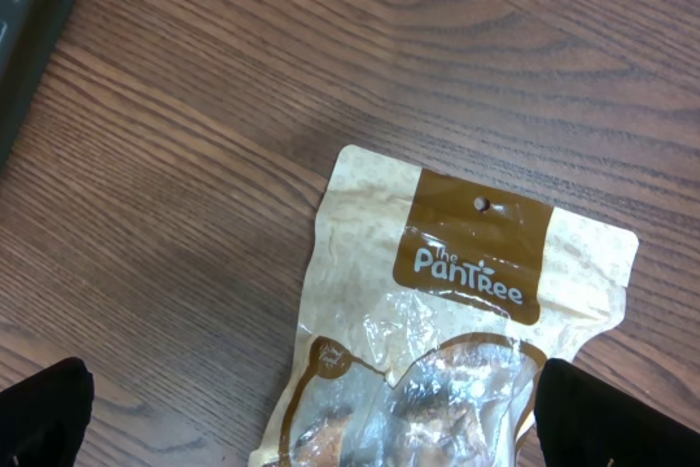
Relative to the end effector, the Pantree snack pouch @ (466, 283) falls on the right.
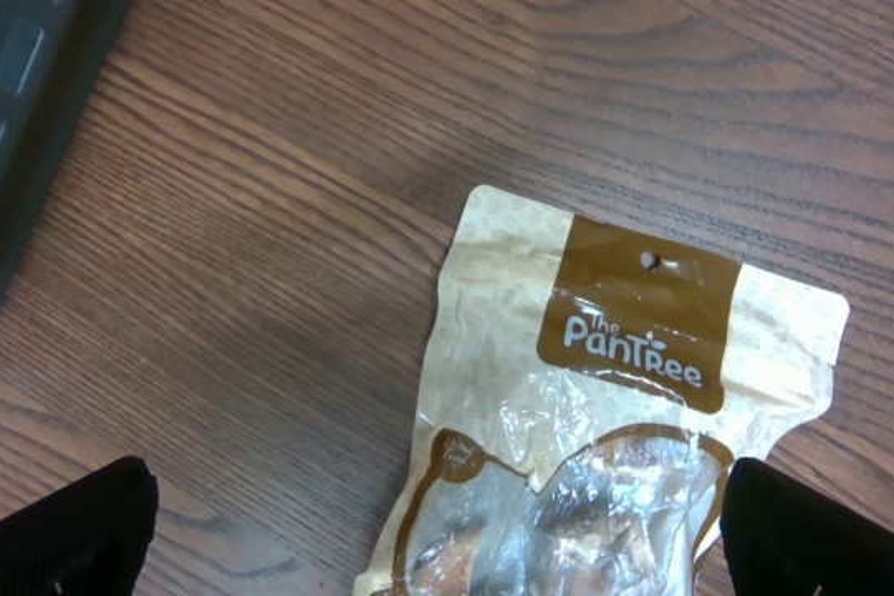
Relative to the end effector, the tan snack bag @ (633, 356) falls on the right.
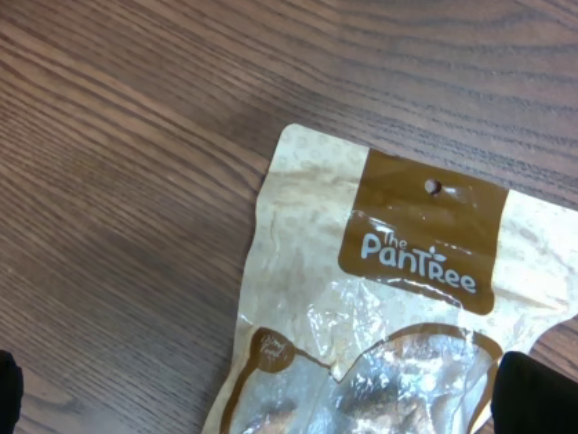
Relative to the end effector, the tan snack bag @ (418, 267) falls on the right.
